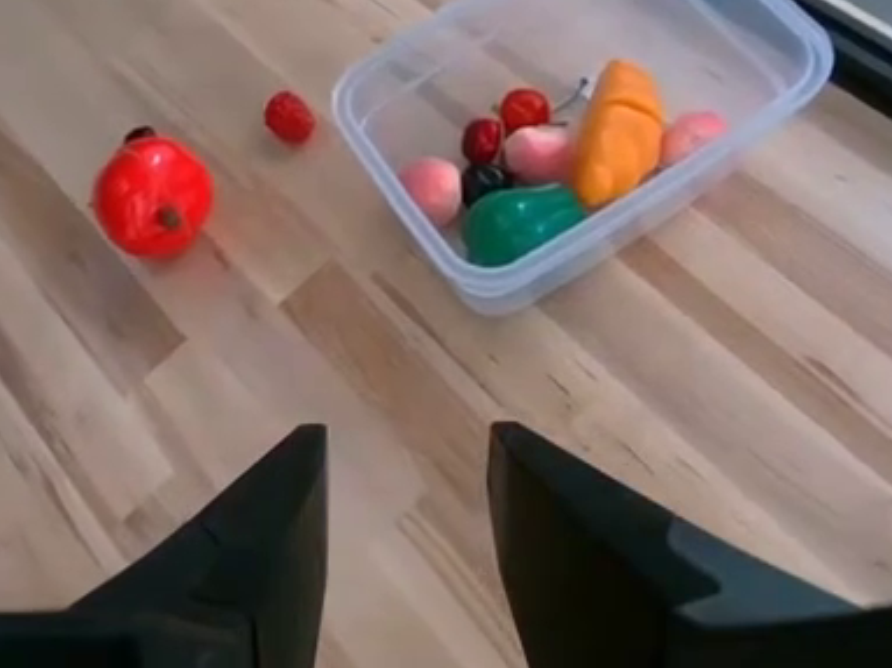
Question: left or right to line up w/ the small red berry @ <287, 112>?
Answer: Left

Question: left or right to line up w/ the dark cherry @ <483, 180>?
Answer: Right

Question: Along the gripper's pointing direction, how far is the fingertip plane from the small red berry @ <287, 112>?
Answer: 32.0 cm

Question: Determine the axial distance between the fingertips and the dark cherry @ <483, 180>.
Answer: 26.7 cm

